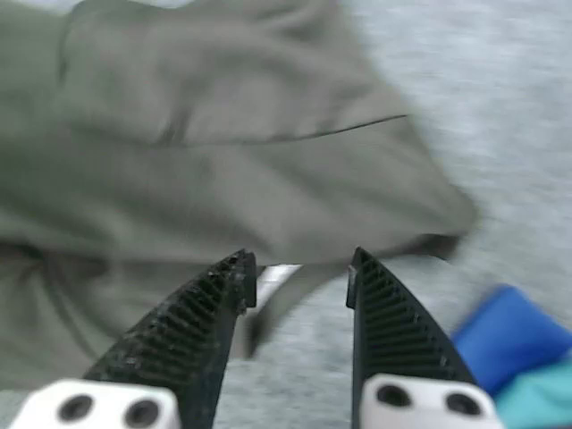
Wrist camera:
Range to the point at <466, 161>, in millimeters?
190 mm
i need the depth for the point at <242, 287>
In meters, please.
0.123 m
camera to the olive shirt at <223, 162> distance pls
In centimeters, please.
18.2 cm
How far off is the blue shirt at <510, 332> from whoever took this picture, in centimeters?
19.6 cm
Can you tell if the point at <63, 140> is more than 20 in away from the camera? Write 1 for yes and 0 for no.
0
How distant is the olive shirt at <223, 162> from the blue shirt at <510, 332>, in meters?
0.158 m
